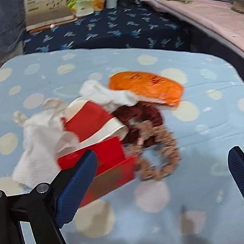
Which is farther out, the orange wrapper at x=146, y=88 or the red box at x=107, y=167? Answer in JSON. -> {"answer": "orange wrapper"}
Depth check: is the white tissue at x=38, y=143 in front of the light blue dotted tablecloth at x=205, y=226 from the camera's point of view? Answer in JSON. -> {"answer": false}
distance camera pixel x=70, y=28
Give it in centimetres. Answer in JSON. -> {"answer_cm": 63.0}
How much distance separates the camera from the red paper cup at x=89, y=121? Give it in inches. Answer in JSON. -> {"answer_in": 10.2}
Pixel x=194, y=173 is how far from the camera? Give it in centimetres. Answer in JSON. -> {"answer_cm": 24.2}
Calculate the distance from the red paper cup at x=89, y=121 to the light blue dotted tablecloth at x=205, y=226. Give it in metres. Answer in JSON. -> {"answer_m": 0.211}
